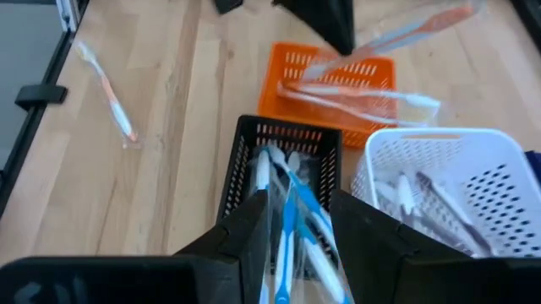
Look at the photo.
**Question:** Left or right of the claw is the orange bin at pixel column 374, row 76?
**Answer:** right

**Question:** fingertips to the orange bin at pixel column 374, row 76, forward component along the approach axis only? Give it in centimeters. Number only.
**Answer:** 25.9

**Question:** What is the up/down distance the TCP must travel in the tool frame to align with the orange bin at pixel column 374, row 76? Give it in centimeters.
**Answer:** up 2.6

